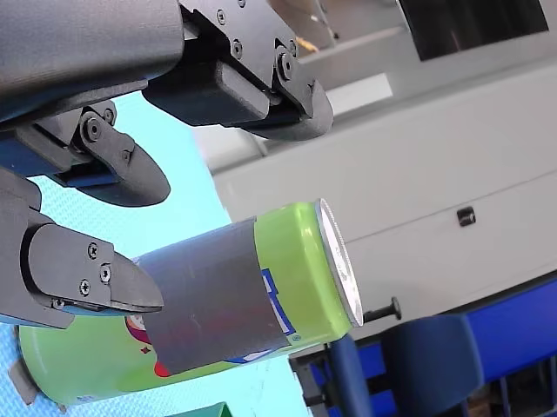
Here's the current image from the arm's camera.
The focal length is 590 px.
- How far away from the viewer does point column 29, row 36 sit? Round it.
- About 7 centimeters from the camera.
- From this vantage point, how far off is point column 505, row 363? Round it.
- Point column 505, row 363 sits about 248 centimeters away.
- I'm wondering how far point column 180, row 230 is from point column 505, row 363. Round it.
- Approximately 246 centimeters.
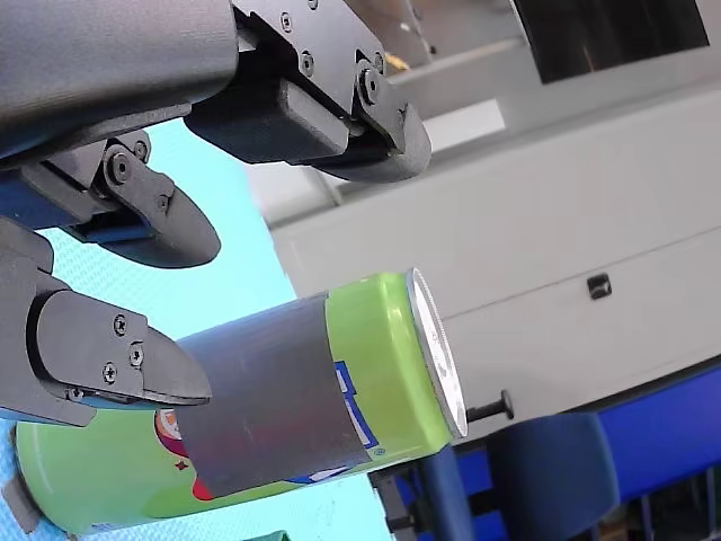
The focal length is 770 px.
- How far away from the viewer does point column 603, row 247 sit? Round it.
- About 244 centimeters from the camera.
- From this vantage point, how far off is point column 478, row 133? Round it.
- Point column 478, row 133 sits about 257 centimeters away.
- I'm wondering how far point column 398, row 230 is from point column 603, row 247. Round it.
- Approximately 72 centimeters.
